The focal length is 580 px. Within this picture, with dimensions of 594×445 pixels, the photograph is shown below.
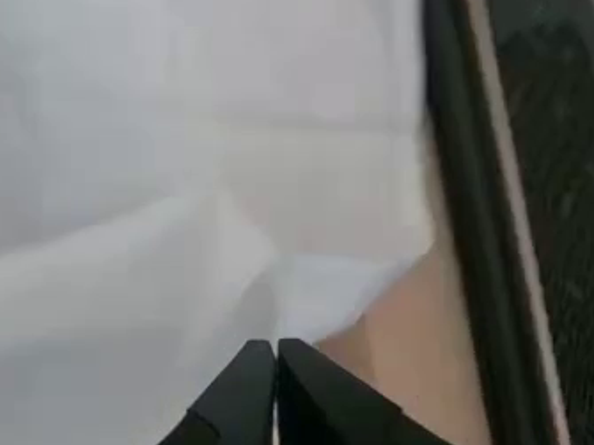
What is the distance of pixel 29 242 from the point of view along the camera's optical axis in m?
0.20

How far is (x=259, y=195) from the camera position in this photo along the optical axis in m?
0.24

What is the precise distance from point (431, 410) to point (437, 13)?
17.9 cm

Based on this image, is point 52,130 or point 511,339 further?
point 511,339

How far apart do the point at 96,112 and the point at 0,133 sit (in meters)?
0.04

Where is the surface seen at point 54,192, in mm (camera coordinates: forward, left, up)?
(208, 92, 12)

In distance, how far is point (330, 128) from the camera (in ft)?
0.86

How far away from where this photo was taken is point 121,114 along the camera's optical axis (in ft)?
0.74

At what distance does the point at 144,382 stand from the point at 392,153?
149mm

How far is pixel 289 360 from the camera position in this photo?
0.09 m

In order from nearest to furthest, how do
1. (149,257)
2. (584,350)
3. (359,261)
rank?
1. (149,257)
2. (359,261)
3. (584,350)

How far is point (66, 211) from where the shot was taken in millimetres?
209

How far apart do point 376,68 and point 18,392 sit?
20.6 centimetres

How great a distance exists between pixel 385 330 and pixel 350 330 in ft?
0.06

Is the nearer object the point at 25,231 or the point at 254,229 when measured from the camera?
the point at 25,231

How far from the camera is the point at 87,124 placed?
0.22 m

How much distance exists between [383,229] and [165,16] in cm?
13.0

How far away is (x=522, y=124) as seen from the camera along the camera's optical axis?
23.23 inches

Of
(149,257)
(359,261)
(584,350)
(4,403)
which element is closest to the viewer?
(4,403)

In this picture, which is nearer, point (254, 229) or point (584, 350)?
point (254, 229)

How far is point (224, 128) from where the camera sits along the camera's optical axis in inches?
9.50

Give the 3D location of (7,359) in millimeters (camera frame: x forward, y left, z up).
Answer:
(192, 104, -49)

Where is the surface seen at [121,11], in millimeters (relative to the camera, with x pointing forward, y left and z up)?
(231, 71, 85)
